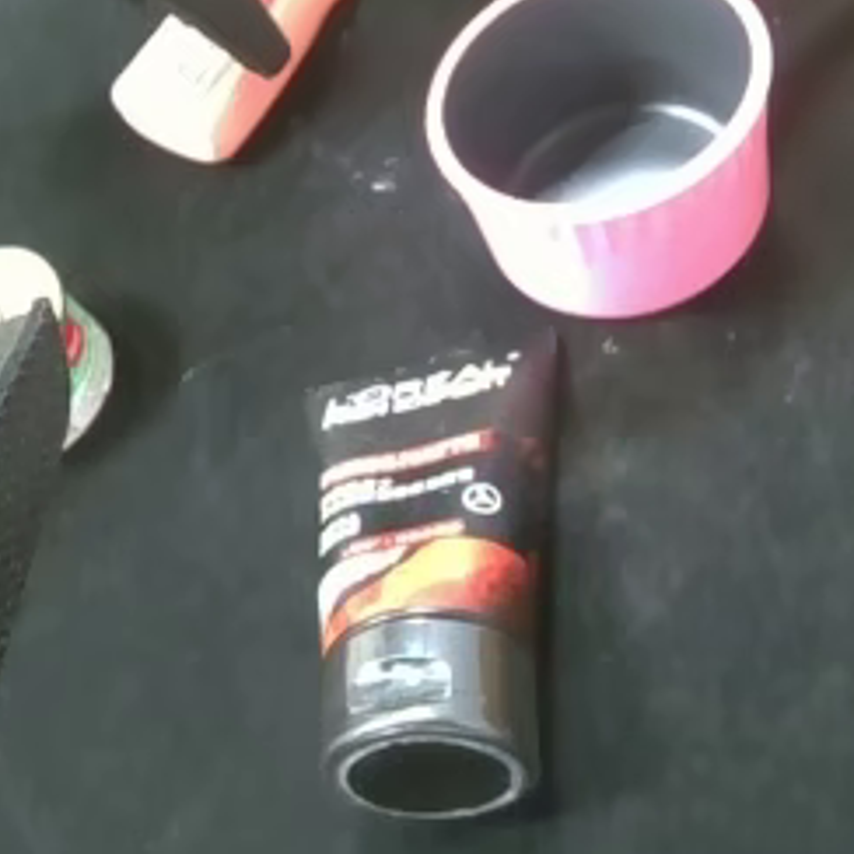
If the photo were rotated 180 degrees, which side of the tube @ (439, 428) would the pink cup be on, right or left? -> Left.
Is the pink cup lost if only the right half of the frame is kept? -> No.
